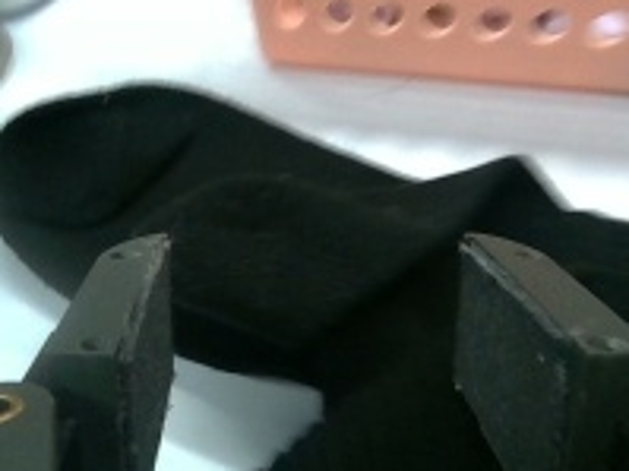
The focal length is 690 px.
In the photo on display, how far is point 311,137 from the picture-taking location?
0.206 metres

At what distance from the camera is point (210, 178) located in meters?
0.187

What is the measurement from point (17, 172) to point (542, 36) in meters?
0.151

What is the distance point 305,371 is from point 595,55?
12.5 cm

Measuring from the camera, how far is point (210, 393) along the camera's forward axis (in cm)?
14.8

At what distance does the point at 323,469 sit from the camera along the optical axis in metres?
0.105

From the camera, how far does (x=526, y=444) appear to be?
0.274ft

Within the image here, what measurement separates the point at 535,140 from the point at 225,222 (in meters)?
0.091

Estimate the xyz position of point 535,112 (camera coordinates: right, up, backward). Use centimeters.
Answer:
(6.3, 3.5, -20.4)

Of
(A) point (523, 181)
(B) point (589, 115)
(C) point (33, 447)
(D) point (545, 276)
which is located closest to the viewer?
(C) point (33, 447)

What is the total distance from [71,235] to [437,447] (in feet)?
0.376

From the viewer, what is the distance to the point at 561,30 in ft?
0.643

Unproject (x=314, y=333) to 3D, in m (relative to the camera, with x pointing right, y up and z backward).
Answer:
(0.000, -0.019, -0.134)

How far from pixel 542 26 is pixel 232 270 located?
113 millimetres

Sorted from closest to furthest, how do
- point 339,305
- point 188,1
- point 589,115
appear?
point 339,305 → point 589,115 → point 188,1

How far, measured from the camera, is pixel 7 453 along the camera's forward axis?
0.057 m

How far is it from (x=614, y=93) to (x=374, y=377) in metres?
0.127

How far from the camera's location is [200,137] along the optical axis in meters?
0.196

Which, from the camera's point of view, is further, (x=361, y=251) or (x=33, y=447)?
(x=361, y=251)

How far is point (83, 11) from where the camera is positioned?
0.273m

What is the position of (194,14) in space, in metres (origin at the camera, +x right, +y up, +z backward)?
(-0.046, 0.085, -0.262)

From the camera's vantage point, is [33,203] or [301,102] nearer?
[33,203]

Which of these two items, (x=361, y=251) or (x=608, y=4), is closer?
(x=361, y=251)
